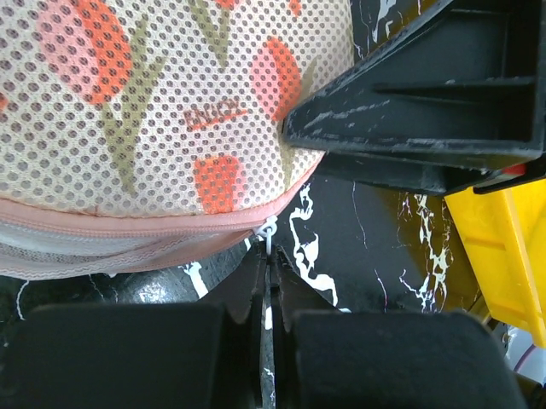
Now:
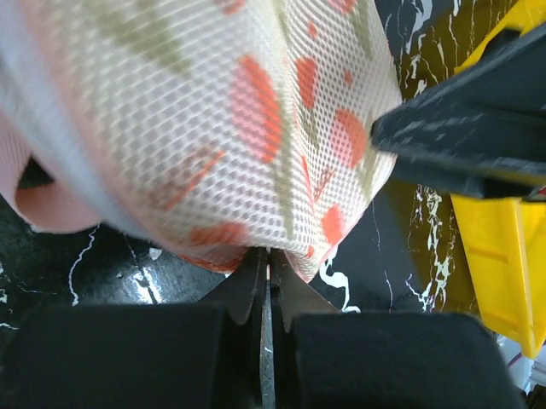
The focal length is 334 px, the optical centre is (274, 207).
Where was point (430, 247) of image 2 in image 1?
[423, 240]
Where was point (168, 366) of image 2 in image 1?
on the gripper
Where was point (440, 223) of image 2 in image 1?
[431, 214]
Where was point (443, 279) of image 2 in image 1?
[441, 272]
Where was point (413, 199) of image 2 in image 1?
[398, 193]
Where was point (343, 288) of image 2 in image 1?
[329, 290]
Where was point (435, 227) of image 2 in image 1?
[426, 218]
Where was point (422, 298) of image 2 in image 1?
[420, 294]
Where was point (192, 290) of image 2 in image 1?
hidden
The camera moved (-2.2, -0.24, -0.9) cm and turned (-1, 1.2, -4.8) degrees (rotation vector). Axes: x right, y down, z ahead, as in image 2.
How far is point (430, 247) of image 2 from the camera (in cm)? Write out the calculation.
Match in image 1: (423, 240)
Lens distortion: small
Without the rotation = (423, 240) rotated by (1, -1.2, 4.8) degrees = (411, 246)
Shift in x = 411 - 430 = -19 px
Pixels from centre = 411 - 274 = 137 px
Depth = (focal length * move right - pixels from centre * move ahead) / shift = (334 * (-2.2) - 137 * (-0.9)) / (-19) = (-734.8 - (-123.3)) / (-19) = -611.5 / (-19) = 32.2 cm
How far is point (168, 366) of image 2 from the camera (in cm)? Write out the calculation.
Match in image 1: it moves with the camera, so can't triangulate
Depth: about 3.0 cm
